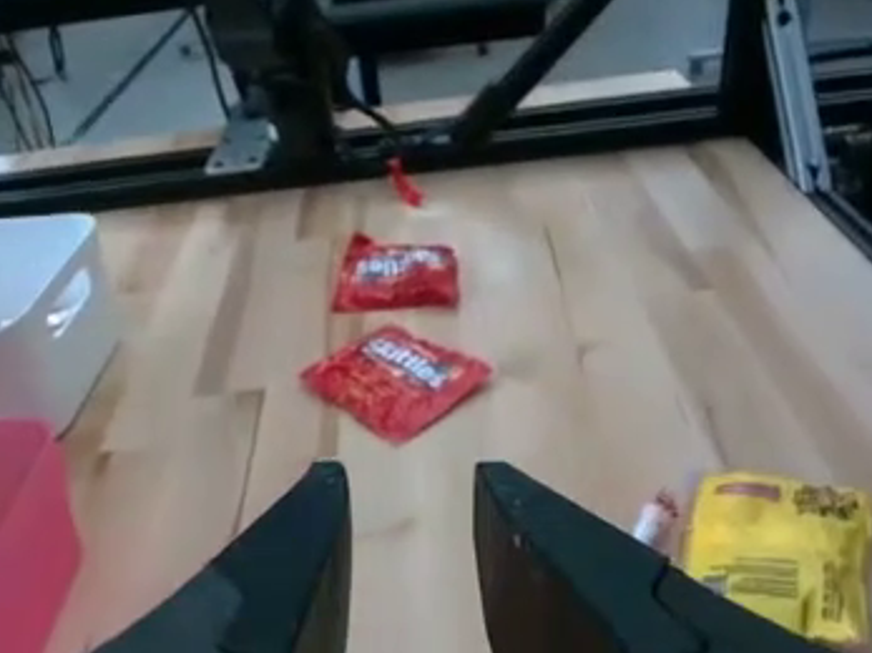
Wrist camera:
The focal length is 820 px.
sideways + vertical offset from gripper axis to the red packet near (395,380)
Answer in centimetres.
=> It's 2.0 cm right and 11.0 cm down.
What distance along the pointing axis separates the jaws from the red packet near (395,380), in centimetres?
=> 31.8 cm more.
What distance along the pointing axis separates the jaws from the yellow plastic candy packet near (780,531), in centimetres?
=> 17.6 cm more.
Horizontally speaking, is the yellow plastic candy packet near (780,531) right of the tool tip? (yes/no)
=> Yes.
